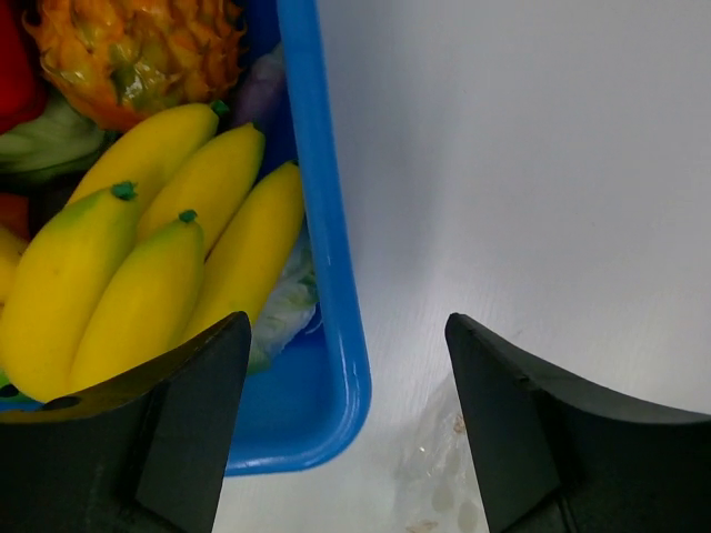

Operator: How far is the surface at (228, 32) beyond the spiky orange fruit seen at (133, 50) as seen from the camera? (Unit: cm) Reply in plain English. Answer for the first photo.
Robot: Depth difference is 3.4 centimetres.
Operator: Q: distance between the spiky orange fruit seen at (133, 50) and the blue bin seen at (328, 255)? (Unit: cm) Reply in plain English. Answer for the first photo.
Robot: Close to 13.6 centimetres.
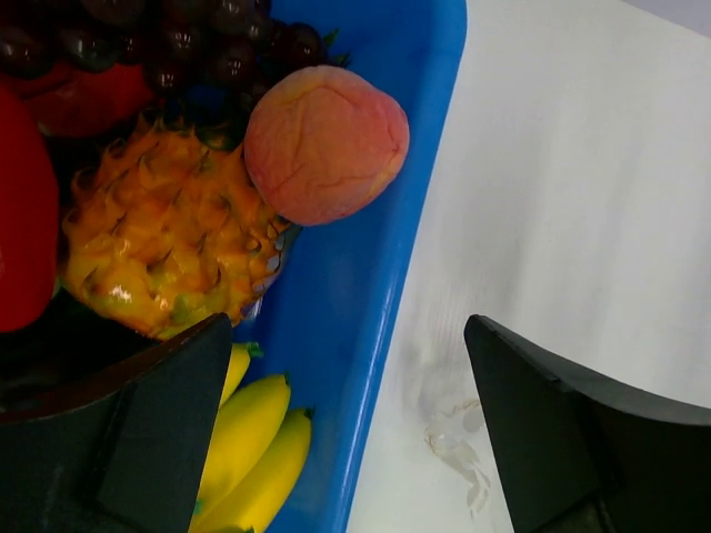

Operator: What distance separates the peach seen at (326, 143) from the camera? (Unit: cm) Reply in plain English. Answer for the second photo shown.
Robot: It's 16.9 centimetres away.
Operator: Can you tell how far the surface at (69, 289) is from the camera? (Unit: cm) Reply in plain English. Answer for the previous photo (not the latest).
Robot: Approximately 17.1 centimetres.
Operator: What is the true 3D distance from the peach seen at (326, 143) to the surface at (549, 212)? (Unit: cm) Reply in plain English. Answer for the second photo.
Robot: My estimate is 27.6 centimetres.
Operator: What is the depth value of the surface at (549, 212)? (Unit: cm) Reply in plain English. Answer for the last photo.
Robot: It's about 37.8 centimetres away.
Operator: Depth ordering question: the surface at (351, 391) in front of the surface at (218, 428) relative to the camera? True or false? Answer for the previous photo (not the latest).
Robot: false
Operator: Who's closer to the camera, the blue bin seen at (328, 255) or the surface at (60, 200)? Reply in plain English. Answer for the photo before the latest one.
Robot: Closer: the blue bin seen at (328, 255)
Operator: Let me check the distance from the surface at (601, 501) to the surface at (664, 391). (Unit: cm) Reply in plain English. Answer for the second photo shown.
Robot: Close to 50.6 centimetres.
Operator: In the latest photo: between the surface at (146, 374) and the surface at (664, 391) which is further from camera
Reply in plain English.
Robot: The surface at (664, 391) sits farther back.
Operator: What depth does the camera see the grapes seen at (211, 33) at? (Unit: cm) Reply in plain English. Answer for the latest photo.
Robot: Close to 16.1 centimetres.
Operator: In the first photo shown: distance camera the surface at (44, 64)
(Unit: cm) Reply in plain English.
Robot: Roughly 21.0 centimetres.
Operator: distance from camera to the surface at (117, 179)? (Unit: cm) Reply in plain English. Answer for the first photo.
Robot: It's 19.9 centimetres away.
